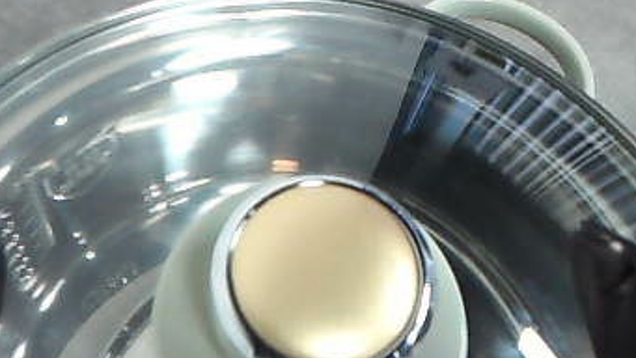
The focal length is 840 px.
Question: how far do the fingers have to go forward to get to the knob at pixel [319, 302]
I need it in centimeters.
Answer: The forward distance from the fingertips along the tool axis to the knob at pixel [319, 302] is 2.7cm.

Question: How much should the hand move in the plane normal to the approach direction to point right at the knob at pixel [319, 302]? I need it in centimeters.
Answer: To line the gripper up with the knob at pixel [319, 302] in its own frame, it should move 0.6cm right and 2.8cm down.

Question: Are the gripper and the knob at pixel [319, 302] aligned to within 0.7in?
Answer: No.

